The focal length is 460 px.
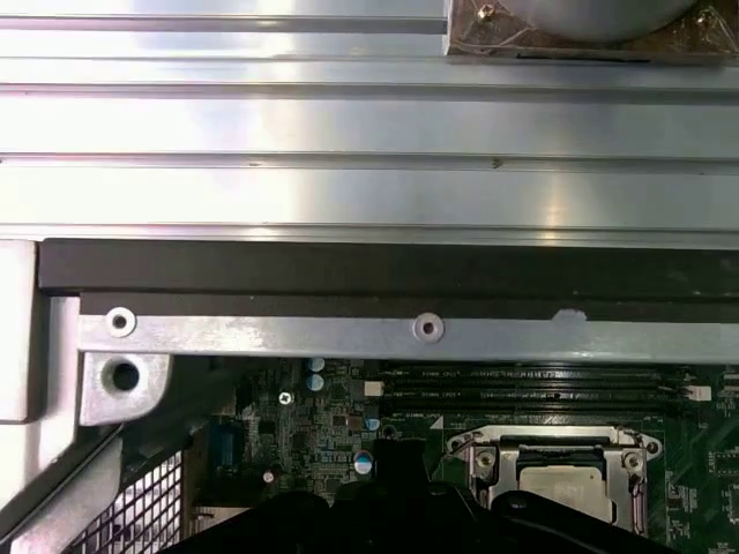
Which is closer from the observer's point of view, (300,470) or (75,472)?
(75,472)

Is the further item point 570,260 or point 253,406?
point 253,406

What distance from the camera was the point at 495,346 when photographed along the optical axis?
0.243ft

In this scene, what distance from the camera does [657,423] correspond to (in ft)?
0.718

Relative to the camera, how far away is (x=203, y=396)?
142mm

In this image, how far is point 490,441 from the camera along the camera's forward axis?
0.711 ft

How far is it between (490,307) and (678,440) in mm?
207

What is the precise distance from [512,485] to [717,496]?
101 mm

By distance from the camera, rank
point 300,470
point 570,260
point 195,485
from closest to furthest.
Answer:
point 570,260, point 195,485, point 300,470

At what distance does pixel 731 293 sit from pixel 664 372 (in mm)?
169

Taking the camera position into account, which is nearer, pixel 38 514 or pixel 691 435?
pixel 38 514

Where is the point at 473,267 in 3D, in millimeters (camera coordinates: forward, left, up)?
(73, -17, 2)

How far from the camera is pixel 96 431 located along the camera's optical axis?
0.082m

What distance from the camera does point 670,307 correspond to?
0.242 ft

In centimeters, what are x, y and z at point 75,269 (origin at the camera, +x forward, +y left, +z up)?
(7.4, 4.7, 0.2)

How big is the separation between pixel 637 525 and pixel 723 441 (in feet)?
0.195

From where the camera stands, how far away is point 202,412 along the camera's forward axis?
15.1 centimetres

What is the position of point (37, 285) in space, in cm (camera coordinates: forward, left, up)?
(7.4, 5.4, -0.1)

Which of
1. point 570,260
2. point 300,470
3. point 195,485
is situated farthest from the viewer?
point 300,470

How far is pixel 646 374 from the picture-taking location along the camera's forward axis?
0.218 meters

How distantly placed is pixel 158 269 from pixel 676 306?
0.084m

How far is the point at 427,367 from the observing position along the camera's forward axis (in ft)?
0.715

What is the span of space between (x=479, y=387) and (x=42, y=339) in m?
0.184
